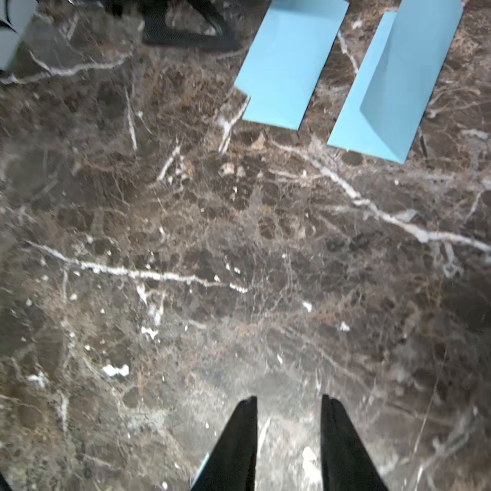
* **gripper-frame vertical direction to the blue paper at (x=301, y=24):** up
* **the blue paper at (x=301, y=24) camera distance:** 10 inches
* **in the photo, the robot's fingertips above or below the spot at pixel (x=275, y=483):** above
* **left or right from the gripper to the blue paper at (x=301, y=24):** right
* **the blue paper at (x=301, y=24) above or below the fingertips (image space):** above
